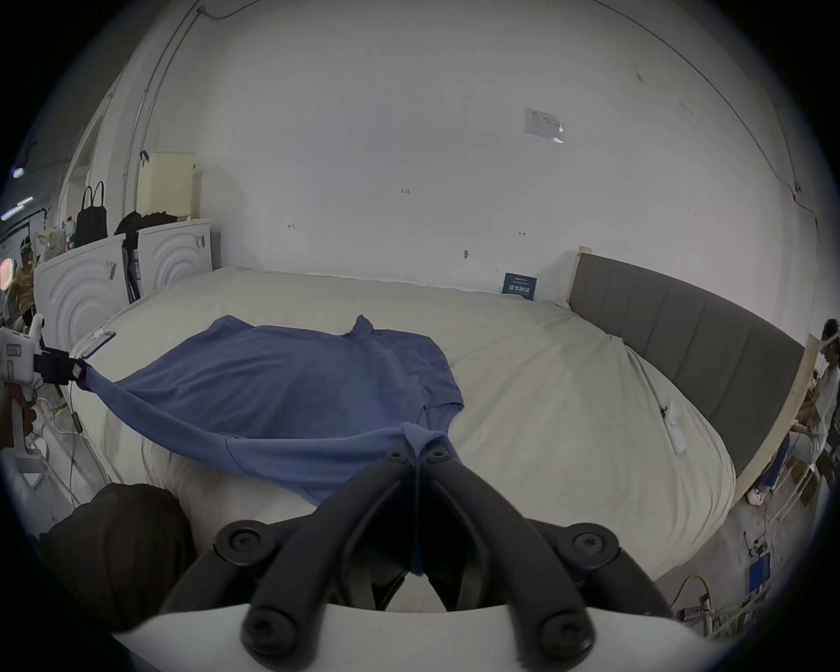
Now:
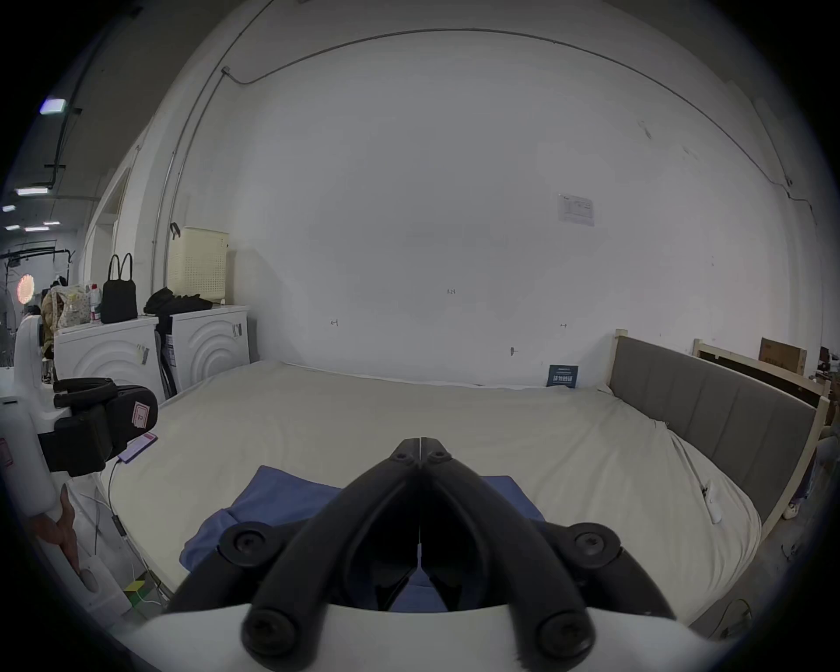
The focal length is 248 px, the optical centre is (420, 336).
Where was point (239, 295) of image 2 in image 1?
[204, 211]
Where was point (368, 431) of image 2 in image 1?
[299, 308]
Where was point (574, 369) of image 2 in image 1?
[532, 281]
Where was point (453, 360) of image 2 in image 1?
[404, 259]
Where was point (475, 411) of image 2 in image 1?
[414, 300]
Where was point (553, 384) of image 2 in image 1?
[508, 293]
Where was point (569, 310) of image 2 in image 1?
[529, 219]
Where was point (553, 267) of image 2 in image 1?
[513, 175]
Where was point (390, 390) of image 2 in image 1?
[336, 283]
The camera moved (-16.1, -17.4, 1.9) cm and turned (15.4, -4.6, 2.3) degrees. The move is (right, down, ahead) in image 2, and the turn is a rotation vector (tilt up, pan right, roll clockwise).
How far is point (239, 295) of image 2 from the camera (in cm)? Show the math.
Match in image 1: (204, 211)
Lens distortion: too large to triangulate
Estimated depth ≈ 147.7 cm
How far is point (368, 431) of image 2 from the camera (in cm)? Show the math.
Match in image 1: (299, 308)
Lens distortion: too large to triangulate
Estimated depth ≈ 73.5 cm
